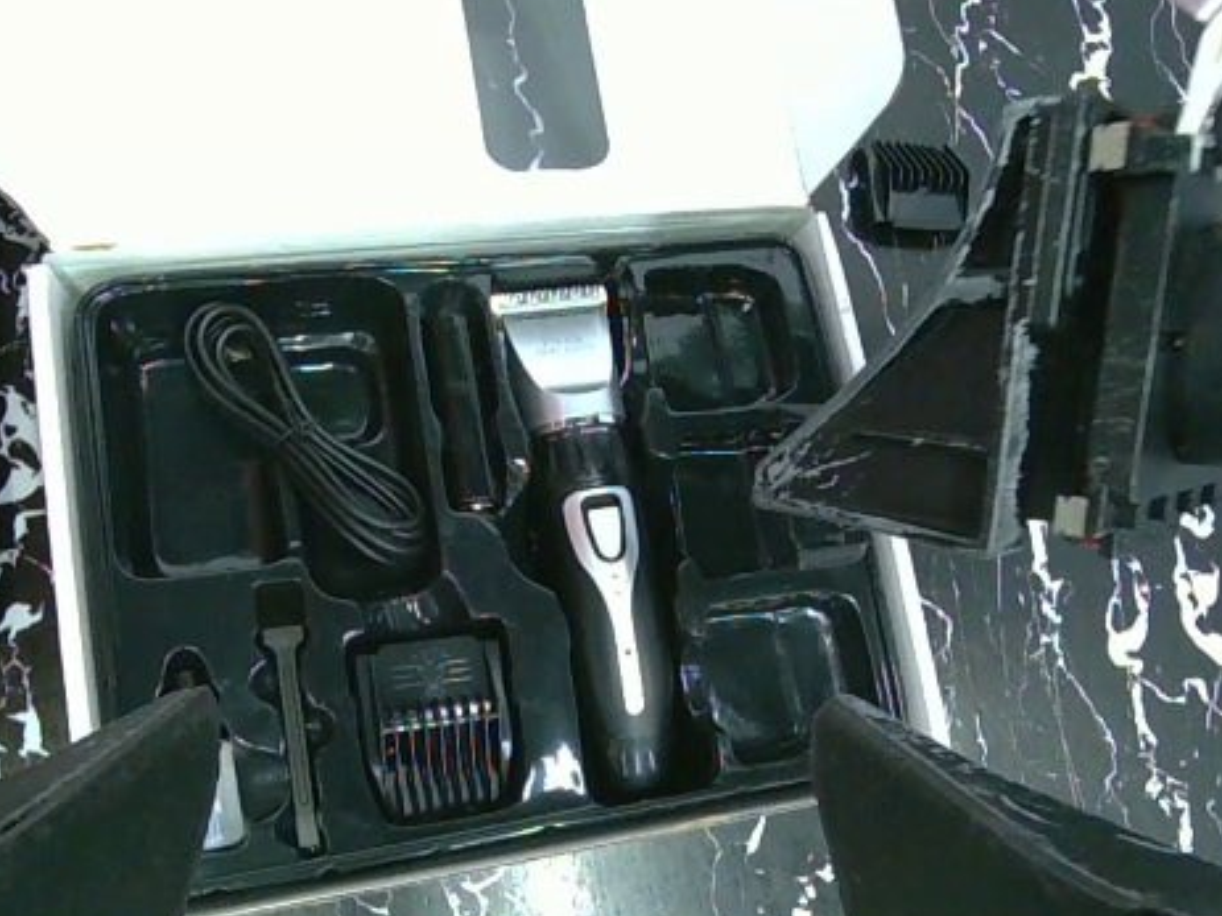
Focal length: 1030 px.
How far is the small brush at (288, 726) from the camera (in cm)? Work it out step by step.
Real size ≈ 8.0 cm
Edge pixels: (277, 586), (298, 849)
Size in pixels = √((298 − 277)² + (849 − 586)²) = 264 px
Depth = focal length × real size ÷ size in pixels = 1030 × 8.0 ÷ 264 = 31.2 cm
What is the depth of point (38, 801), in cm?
9.7
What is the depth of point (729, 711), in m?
0.34
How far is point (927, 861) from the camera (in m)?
0.11
